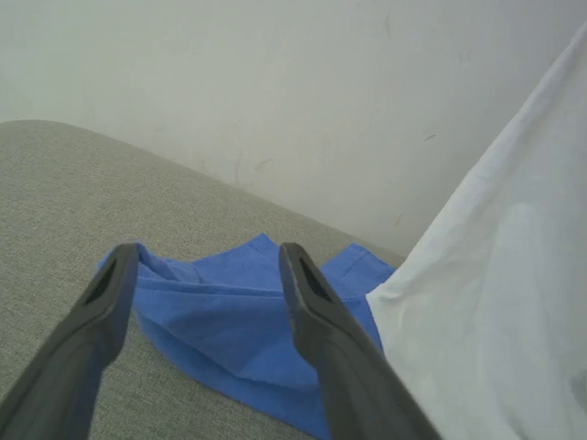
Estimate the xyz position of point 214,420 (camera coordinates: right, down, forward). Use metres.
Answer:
(-0.042, 0.105, 0.190)

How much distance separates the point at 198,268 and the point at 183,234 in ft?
0.154

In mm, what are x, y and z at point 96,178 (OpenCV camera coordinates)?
(-192, -40, 328)

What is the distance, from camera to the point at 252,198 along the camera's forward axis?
1.423 ft

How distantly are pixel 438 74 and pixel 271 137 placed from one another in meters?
0.232

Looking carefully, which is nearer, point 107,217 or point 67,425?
point 67,425

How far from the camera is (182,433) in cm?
17.9

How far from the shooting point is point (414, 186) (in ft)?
1.866

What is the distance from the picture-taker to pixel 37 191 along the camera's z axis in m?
0.277

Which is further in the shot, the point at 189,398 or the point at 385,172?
the point at 385,172

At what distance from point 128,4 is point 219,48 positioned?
148 mm

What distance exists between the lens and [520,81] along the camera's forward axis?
489 millimetres

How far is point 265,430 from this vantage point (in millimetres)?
198

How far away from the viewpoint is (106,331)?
2.92 inches

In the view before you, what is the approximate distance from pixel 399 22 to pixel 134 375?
1.578ft

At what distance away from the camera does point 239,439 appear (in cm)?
18.9

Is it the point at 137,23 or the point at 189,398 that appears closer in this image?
the point at 189,398
